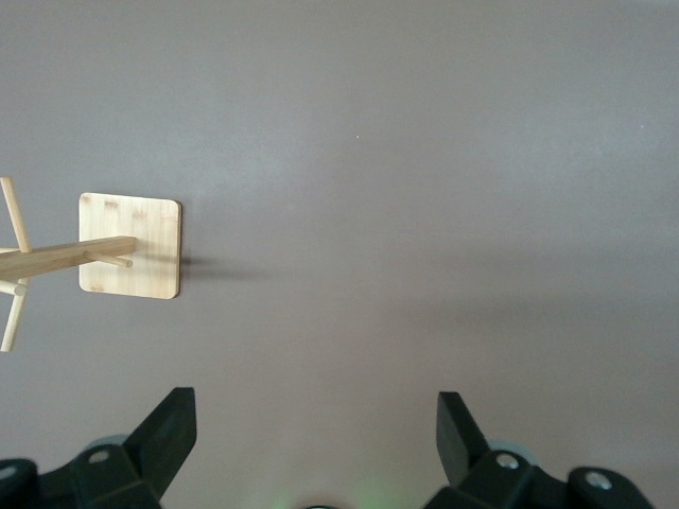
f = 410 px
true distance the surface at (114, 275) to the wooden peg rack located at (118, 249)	7.9 cm
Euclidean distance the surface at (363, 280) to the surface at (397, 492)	37.2 cm
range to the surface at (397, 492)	69.7 cm
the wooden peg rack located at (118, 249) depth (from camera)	60.1 cm
